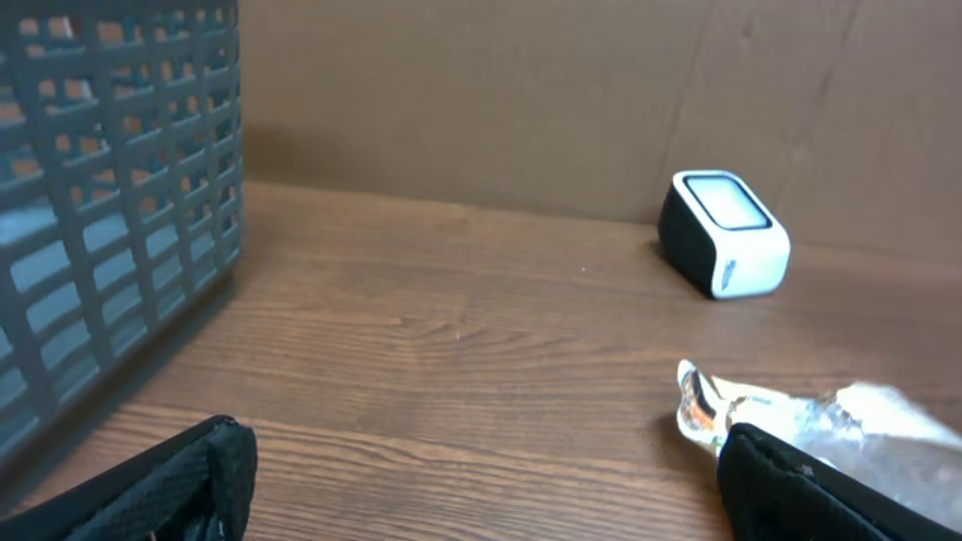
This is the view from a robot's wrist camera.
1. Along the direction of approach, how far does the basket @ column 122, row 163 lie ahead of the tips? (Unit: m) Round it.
About 0.18 meters.
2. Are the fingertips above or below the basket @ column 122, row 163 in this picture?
In the picture, the fingertips are below the basket @ column 122, row 163.
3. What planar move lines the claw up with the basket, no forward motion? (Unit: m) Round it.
Go 0.18 meters left and 0.01 meters up.
